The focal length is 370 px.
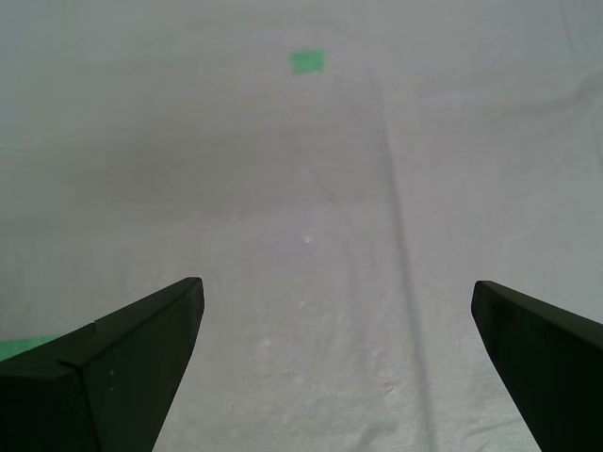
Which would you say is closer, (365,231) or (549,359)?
(549,359)

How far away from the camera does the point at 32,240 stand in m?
0.265

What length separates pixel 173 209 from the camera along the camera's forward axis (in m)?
0.273

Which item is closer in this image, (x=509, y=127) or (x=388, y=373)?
(x=388, y=373)

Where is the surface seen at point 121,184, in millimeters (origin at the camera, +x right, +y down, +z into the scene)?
(-142, -33, 276)

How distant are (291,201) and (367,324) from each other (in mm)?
106

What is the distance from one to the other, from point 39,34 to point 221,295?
0.879ft

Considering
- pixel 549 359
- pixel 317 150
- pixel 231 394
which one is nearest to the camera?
pixel 549 359

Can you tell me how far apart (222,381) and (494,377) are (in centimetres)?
18.3

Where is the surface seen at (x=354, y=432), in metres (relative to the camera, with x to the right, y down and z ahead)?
(0.031, 0.134, 0.236)

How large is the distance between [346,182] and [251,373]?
155 mm

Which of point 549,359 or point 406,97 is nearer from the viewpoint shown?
point 549,359

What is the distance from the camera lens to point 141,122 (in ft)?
0.941

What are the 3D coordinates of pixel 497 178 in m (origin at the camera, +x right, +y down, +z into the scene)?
(0.148, -0.039, 0.282)

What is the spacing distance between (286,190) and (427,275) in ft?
0.399

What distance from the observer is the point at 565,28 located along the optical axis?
322mm

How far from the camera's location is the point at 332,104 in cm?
29.8

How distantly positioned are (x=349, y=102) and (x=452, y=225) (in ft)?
0.423

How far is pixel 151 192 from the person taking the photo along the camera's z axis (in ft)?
0.902

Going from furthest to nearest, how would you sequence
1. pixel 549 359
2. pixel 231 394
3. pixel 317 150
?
pixel 317 150, pixel 231 394, pixel 549 359

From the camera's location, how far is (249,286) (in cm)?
26.0

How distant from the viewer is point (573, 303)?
254mm

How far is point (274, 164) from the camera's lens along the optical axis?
0.937ft
